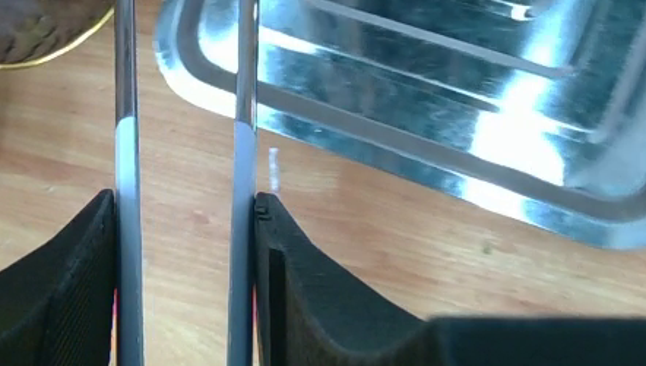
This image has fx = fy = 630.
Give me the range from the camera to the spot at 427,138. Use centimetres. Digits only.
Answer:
31.0
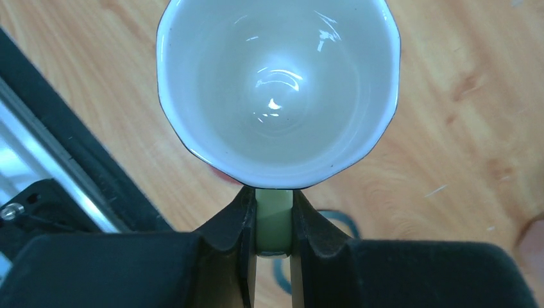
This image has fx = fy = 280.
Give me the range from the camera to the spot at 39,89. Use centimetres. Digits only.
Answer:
22.7
